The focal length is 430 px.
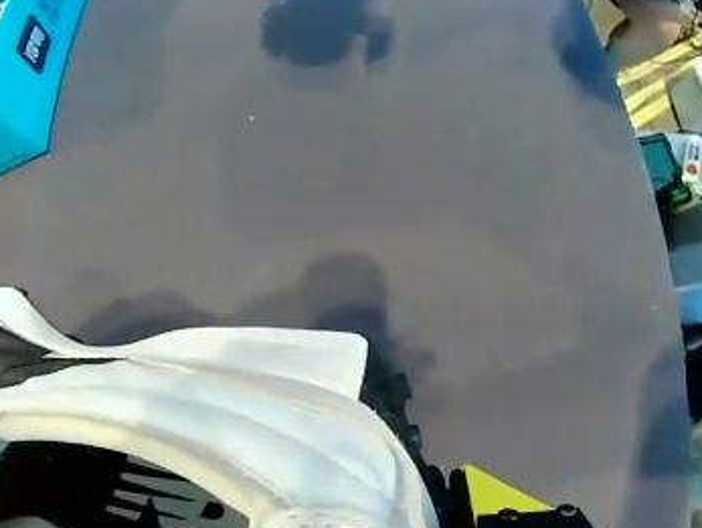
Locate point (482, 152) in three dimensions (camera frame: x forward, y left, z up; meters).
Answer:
(0.378, -0.119, 0.106)

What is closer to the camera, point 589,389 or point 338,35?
point 589,389

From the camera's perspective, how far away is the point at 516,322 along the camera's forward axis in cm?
35.0

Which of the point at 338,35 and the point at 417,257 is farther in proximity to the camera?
the point at 338,35

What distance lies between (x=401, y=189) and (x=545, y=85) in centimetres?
20.3

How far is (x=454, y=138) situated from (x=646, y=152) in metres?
0.871

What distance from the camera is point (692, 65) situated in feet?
3.657

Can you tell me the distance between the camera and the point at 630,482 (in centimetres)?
32.0

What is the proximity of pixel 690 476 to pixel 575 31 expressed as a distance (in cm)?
54.7

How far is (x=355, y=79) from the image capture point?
1.276 ft

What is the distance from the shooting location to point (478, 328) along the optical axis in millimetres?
349

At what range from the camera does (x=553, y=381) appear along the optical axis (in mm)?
340

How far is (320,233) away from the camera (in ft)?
1.187

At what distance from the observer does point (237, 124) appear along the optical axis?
379mm

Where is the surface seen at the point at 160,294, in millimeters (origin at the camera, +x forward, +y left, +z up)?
(351, 169, -23)

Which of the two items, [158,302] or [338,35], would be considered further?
[338,35]

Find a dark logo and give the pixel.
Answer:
[172, 508]

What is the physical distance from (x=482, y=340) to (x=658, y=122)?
5.009 ft
